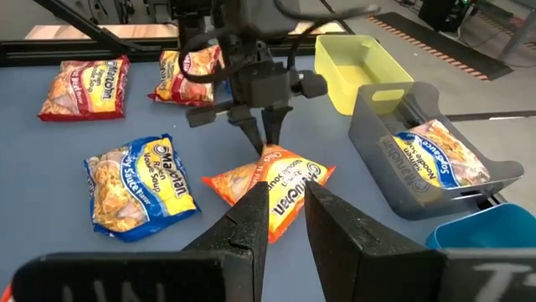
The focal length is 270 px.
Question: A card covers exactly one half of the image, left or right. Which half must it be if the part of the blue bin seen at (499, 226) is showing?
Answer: left

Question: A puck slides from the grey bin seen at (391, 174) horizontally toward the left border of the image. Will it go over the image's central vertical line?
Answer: yes

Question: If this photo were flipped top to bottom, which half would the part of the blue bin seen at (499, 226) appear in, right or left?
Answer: right

